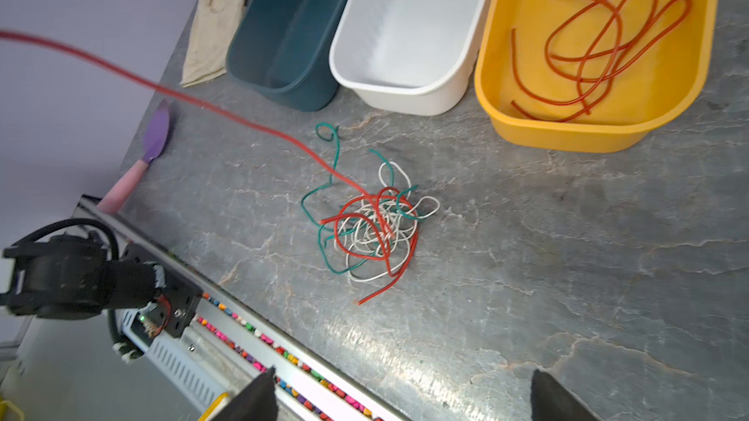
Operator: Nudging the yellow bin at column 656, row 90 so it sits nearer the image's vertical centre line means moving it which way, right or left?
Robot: left
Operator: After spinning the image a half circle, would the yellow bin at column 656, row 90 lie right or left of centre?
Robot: left
